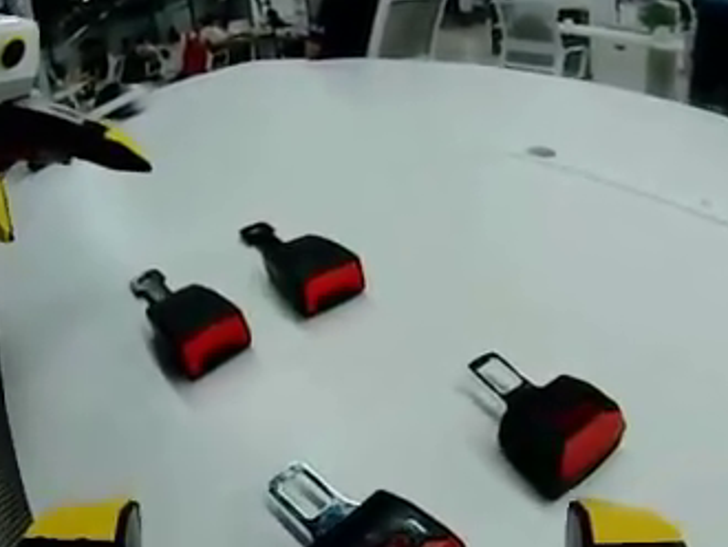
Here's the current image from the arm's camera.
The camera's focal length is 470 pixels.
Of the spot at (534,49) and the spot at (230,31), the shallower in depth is the spot at (534,49).
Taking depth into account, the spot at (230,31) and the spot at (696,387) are six hundred forty centimetres apart.
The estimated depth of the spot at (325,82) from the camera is one hundred nineteen centimetres.
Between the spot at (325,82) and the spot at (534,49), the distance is two hundred twenty centimetres.
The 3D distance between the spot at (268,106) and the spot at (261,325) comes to seventy-nine centimetres.
